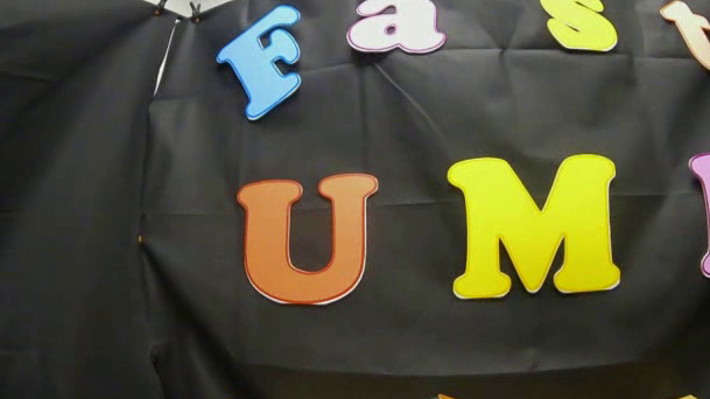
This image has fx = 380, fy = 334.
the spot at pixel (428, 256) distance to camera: 65 cm
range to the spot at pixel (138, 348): 69 cm
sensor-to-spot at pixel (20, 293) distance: 50 cm
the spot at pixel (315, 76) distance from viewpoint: 79 cm
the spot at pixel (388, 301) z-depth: 65 cm
